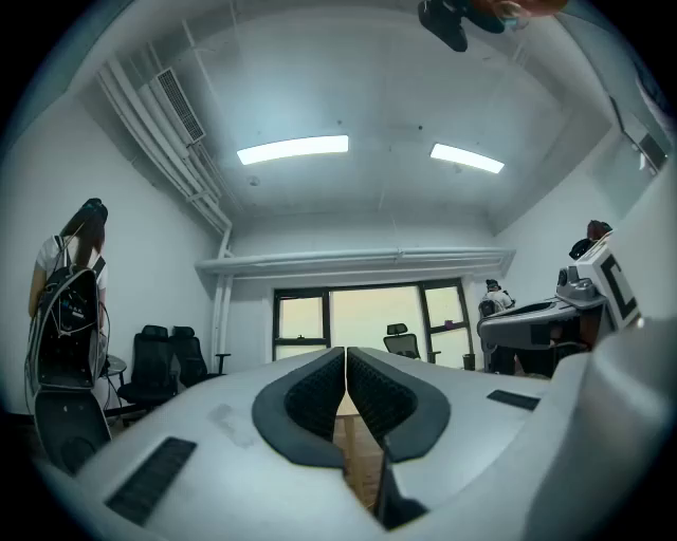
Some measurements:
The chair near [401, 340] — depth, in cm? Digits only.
216.5

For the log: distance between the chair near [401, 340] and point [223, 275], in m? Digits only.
2.939

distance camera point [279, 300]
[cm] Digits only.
260.2

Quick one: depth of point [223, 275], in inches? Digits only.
87.7

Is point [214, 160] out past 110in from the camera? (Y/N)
N

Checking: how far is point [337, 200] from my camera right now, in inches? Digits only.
103.0

